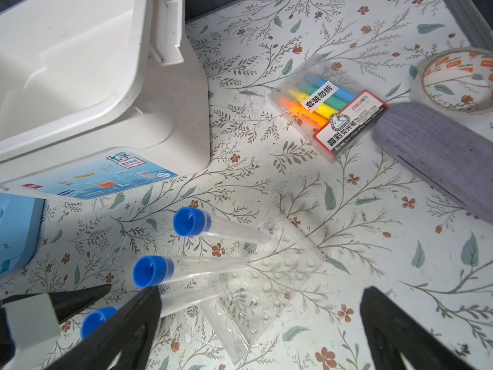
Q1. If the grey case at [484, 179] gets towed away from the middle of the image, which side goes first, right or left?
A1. right

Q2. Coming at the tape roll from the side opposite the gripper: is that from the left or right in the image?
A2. right

